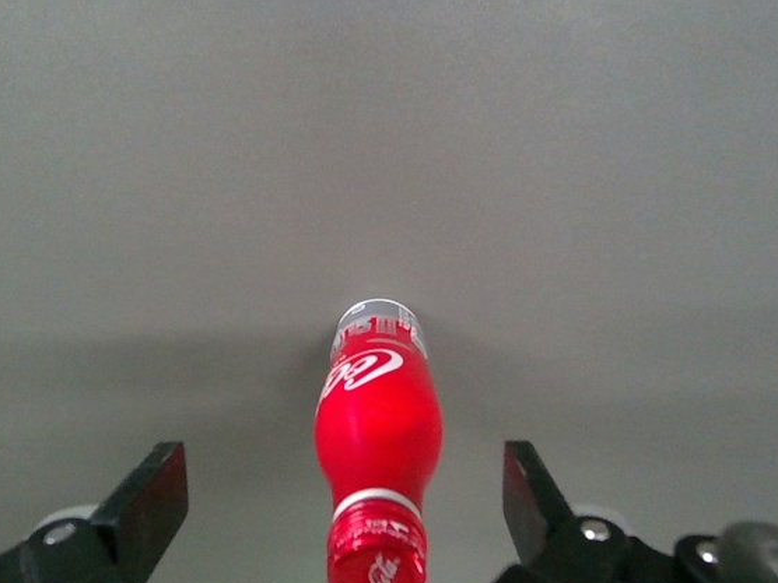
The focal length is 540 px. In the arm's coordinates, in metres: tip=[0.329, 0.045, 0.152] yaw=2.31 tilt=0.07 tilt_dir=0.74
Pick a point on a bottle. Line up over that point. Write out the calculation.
Bottle: at (377, 483)
Spot straight below the gripper: (349, 364)
Error right in the picture ≈ 0.011 m
Error up in the picture ≈ -0.015 m
Picture right, in the arm's axes = (cos(yaw), sin(yaw)) = (cos(2.31), sin(2.31)) = (-0.674, 0.739)
Picture up, in the arm's axes = (-sin(yaw), cos(yaw)) = (-0.739, -0.674)
Move = error right × picture right + error up × picture up = 0.011 × (-0.674, 0.739) + (-0.015) × (-0.739, -0.674) = (0.004, 0.018) m
Goal = tip + move = (0.329, 0.045) + (0.004, 0.018) = (0.333, 0.063) m
Distance to move = √(0.004² + 0.018²) = 0.018 m
Lined up to begin with (within 0.02 m)? 0.018 < 0.02, so yes
